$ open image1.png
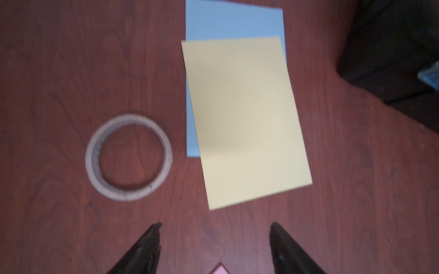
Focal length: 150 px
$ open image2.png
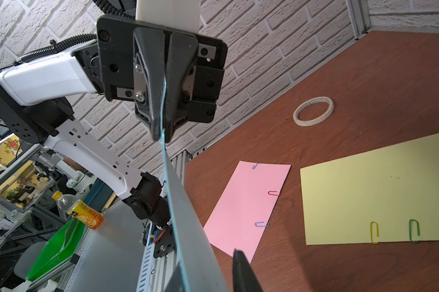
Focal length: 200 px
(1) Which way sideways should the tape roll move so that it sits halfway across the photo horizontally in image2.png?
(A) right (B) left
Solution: (B)
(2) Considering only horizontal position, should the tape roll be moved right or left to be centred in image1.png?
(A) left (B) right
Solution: (B)
